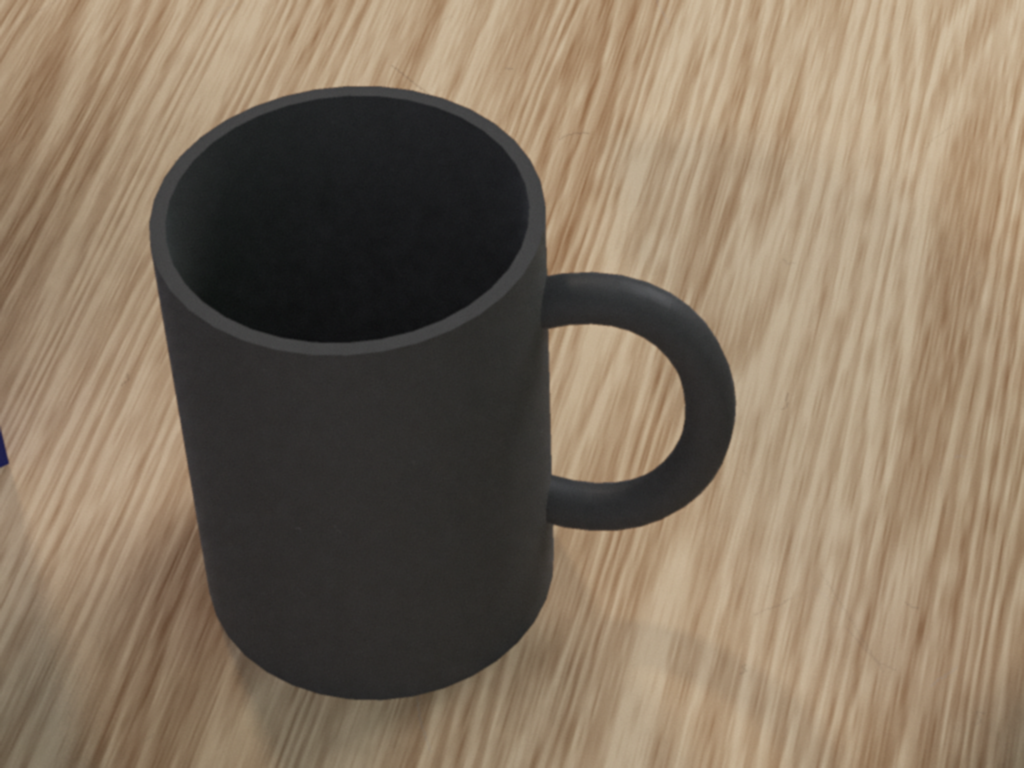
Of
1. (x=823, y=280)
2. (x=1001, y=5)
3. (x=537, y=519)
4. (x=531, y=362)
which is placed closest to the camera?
(x=531, y=362)

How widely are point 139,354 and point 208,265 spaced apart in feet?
0.299

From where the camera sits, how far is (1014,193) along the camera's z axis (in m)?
0.642

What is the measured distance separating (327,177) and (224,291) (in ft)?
0.101

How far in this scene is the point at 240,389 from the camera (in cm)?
48.4

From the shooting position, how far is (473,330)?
0.478 m

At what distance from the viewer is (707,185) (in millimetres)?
647

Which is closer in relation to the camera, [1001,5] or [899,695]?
[899,695]

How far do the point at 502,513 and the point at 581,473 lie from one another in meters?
0.067

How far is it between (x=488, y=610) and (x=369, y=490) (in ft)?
0.168

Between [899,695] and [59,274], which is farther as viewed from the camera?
[59,274]

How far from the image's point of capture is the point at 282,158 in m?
0.526

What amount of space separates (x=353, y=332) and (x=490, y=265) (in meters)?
0.043

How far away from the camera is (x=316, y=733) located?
1.762ft

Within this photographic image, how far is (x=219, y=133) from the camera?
20.16 inches

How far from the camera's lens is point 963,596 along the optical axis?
0.557 m

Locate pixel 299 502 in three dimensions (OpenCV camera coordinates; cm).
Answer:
(-4.0, 2.2, 50.1)

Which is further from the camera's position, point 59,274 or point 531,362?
point 59,274

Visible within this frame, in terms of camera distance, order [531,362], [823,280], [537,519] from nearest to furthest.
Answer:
1. [531,362]
2. [537,519]
3. [823,280]

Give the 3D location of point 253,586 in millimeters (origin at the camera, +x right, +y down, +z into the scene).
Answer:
(-51, 40, 528)

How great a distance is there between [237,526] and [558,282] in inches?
3.11

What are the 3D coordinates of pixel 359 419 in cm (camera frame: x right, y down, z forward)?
(-2.7, 0.6, 48.2)

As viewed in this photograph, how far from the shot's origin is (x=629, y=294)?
1.633 ft
